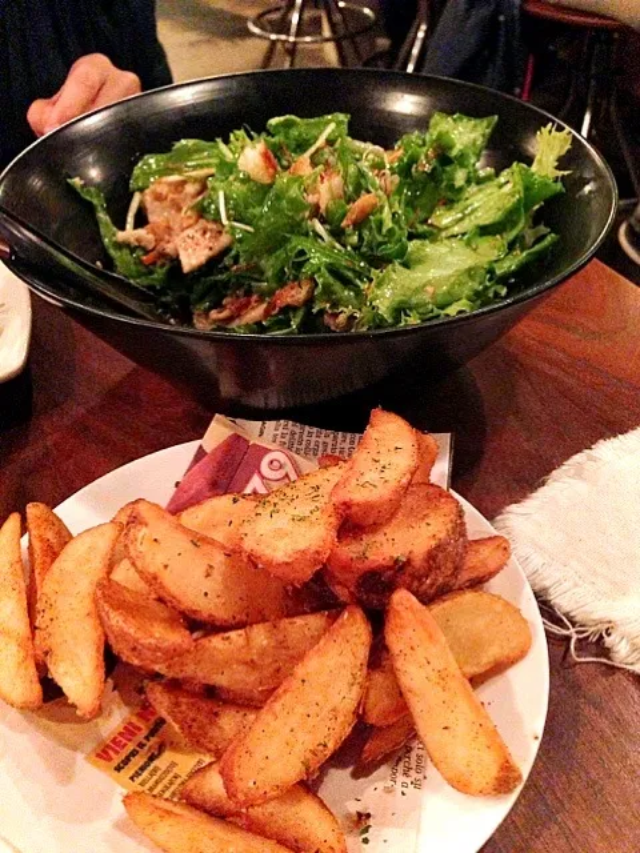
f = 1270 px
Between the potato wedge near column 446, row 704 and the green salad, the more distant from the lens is the green salad.
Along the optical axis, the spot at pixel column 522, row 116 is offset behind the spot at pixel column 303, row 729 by 0.213 meters.
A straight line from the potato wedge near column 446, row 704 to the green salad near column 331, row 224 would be 0.266 meters long.
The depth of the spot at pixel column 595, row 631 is 0.488 meters.
